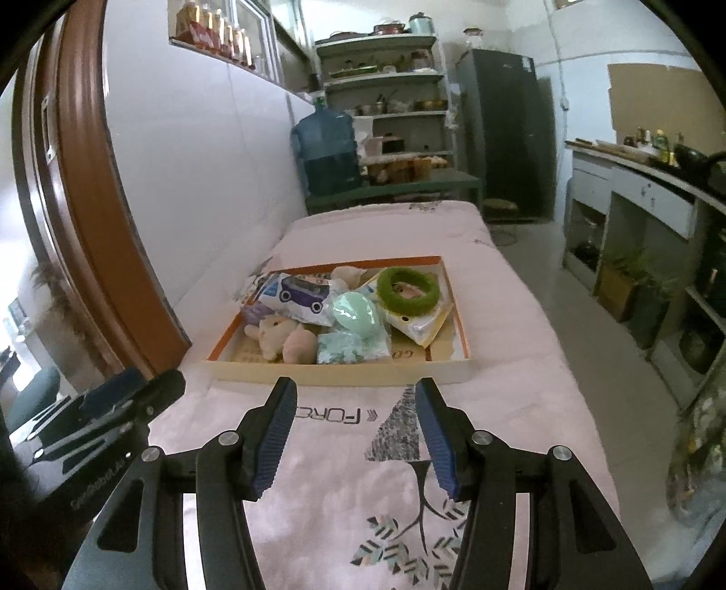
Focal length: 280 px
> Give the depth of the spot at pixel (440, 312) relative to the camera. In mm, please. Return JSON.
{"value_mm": 335}
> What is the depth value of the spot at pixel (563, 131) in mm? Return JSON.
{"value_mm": 1437}
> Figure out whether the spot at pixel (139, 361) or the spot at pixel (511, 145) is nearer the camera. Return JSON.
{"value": "spot at pixel (139, 361)"}
